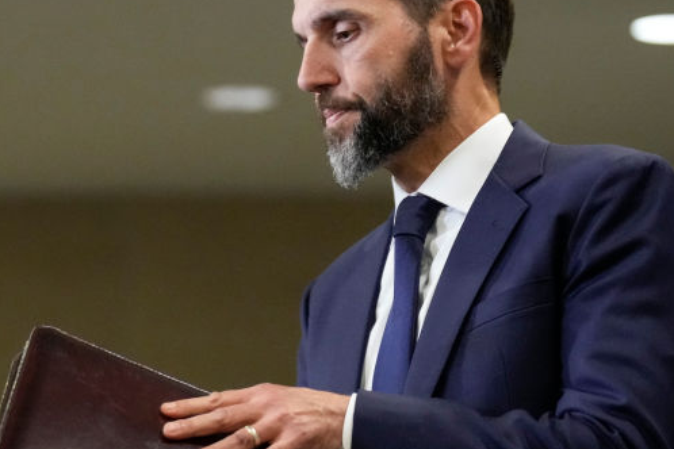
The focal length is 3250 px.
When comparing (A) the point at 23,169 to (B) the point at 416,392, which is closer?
(B) the point at 416,392

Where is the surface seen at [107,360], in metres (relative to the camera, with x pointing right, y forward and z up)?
(-0.21, 3.00, -0.13)

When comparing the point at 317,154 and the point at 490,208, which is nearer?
the point at 490,208

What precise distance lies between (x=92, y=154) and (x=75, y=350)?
1038 centimetres

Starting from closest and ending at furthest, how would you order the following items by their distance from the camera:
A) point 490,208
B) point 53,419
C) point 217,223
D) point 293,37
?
point 53,419
point 490,208
point 293,37
point 217,223

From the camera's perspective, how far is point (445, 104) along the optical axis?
3.78m

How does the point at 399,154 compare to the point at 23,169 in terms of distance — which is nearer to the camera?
the point at 399,154

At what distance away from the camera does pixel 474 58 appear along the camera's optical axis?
392cm

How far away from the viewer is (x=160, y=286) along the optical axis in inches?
538

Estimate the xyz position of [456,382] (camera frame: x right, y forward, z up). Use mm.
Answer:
(119, 3250, -157)

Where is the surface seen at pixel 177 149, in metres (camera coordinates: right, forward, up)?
(-0.65, 13.22, 0.31)

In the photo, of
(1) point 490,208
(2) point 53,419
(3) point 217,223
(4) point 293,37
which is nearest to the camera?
(2) point 53,419

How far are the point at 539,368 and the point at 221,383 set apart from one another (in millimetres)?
10075

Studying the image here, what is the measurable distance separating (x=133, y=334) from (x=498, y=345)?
1040 cm

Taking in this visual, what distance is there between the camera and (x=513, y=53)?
38.9ft

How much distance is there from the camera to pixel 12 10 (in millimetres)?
11499

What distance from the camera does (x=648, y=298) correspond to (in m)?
3.14

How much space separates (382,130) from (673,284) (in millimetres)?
623

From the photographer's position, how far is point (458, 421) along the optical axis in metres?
3.03

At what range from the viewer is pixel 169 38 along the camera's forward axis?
1194 cm

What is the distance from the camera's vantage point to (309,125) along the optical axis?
41.7 ft

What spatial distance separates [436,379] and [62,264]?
1064 cm

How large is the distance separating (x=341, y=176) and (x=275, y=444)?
97 cm
